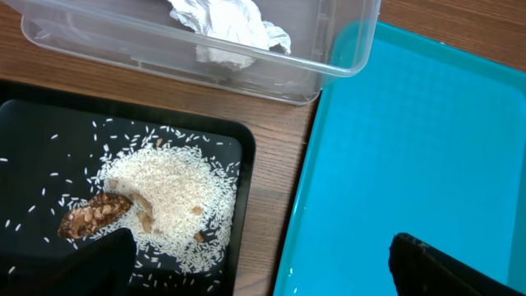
I need the approach-axis distance from the fingertips to the napkin at <226, 30>. Roughly is fine.
Answer:
22 cm
Distance the end effector must still advance to come level with the black tray at <49, 131>? Roughly is fine.
Answer:
18 cm
Within 3 cm, is the end effector aimed at the napkin at <226, 30>?
Answer:
nope
Where does the black tray at <49, 131> sit laterally compared with the fingertips? Roughly is fine.
Answer:
left 22 cm
